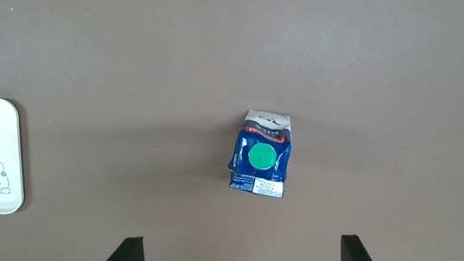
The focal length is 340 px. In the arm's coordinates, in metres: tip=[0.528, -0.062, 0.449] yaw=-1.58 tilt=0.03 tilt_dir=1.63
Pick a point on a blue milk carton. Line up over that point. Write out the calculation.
Blue milk carton: at (257, 165)
Spot straight below the gripper: (260, 143)
Offset right in the picture: about -0.004 m
Offset up in the picture: about -0.026 m
Picture right, in the arm's axes = (cos(yaw), sin(yaw)) = (cos(-1.58), sin(-1.58)) = (-0.009, -1.000)
Picture up, in the arm's axes = (-sin(yaw), cos(yaw)) = (1.000, -0.009)
Move = offset right * picture right + offset up * picture up = -0.004 * (-0.009, -1.000) + (-0.026) * (1.000, -0.009) = (-0.026, 0.004) m
Goal = tip + move = (0.528, -0.062) + (-0.026, 0.004) = (0.502, -0.058) m
Distance to move = sqrt((-0.026)^2 + 0.004^2) = 0.026 m
Lined up before the move (within 0.02 m)? 0.026 >= 0.02, so no
